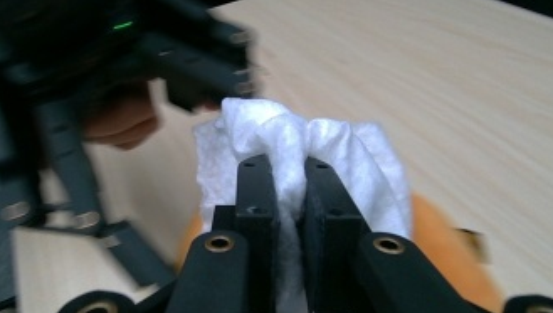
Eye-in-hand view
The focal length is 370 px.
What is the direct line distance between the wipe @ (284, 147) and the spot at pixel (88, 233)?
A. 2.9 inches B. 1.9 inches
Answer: A
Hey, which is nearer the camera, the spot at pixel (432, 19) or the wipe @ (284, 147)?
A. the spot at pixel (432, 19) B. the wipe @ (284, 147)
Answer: B
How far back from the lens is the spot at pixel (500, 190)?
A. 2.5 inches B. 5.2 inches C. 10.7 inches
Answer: C
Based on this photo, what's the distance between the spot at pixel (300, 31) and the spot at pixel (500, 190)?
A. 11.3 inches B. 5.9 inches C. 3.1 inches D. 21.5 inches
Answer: A
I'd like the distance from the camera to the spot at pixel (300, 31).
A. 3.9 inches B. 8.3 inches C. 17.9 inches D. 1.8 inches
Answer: C
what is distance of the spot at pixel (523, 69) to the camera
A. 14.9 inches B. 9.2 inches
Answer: A
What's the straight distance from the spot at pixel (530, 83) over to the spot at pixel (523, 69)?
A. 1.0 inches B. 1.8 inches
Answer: A
